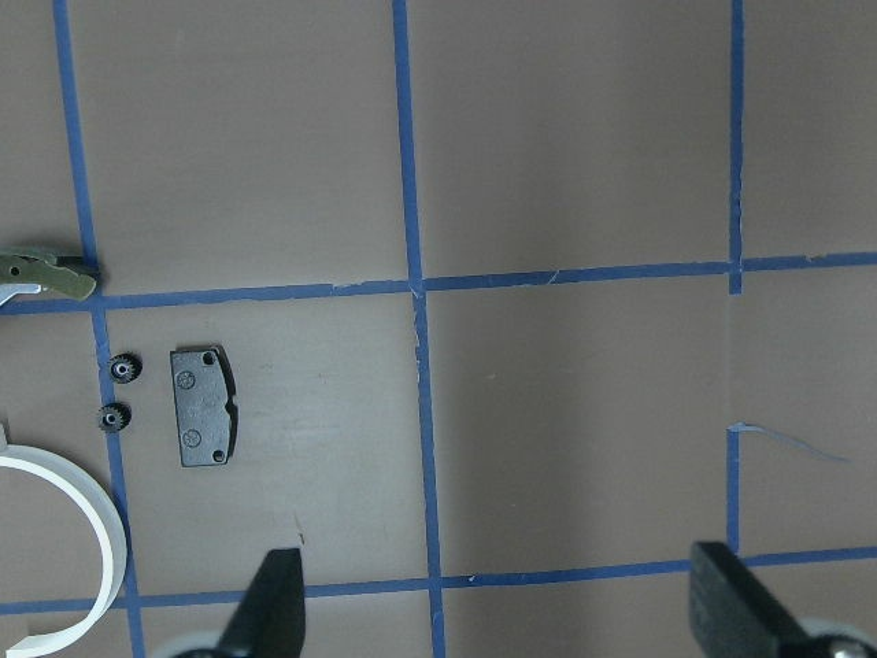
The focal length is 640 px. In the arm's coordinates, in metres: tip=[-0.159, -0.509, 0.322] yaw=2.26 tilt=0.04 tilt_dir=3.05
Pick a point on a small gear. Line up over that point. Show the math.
Small gear: at (114, 417)
Spot straight below the gripper: (448, 371)
Gap right in the image ~ -0.255 m
Gap up in the image ~ -0.028 m
Image right, in the arm's axes = (cos(yaw), sin(yaw)) = (cos(2.26), sin(2.26)) = (-0.636, 0.772)
Image up, in the arm's axes = (-sin(yaw), cos(yaw)) = (-0.772, -0.636)
Move = gap right * image right + gap up * image up = -0.255 * (-0.636, 0.772) + (-0.028) * (-0.772, -0.636) = (0.184, -0.179) m
Goal = tip + move = (-0.159, -0.509) + (0.184, -0.179) = (0.025, -0.688) m
Distance to move = sqrt(0.184**2 + (-0.179)**2) = 0.257 m
Lined up before the move (within 0.02 m)? 0.257 >= 0.02, so no
